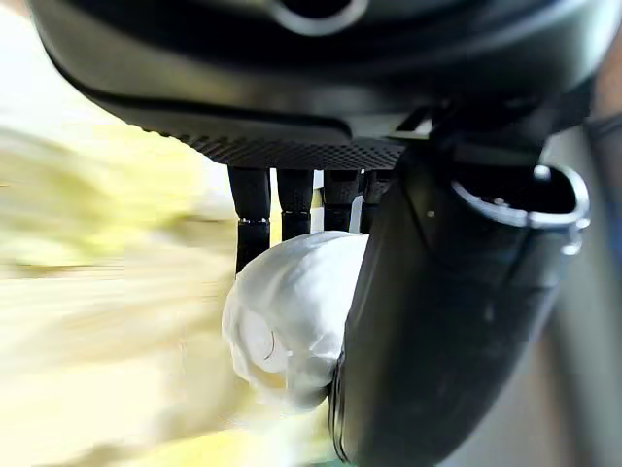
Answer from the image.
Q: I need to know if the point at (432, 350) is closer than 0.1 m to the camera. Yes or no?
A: Yes
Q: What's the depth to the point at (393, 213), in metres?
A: 0.057
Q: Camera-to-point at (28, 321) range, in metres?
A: 0.118
